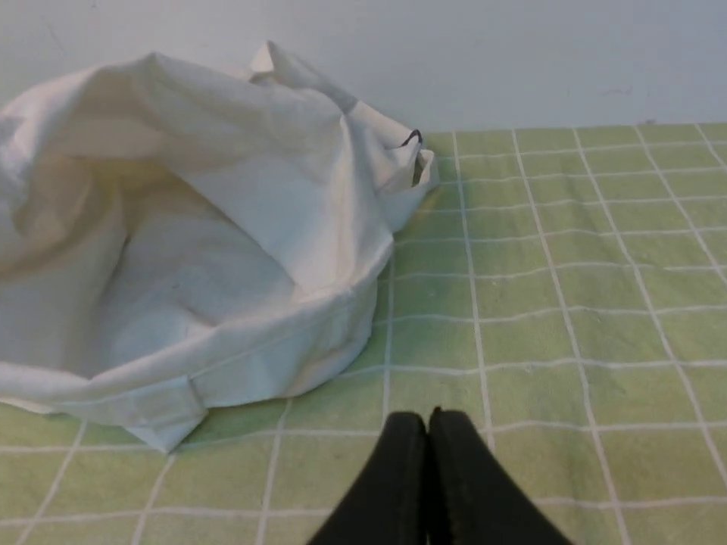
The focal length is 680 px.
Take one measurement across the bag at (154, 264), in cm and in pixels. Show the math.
True span ~ 18.2 cm
Endpoints: (89, 420), (233, 77)
Span in the image = sqrt((233 - 89)**2 + (420 - 77)**2) = 372 px
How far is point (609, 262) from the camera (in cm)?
41.8
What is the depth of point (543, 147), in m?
0.538
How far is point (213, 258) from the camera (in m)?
0.406
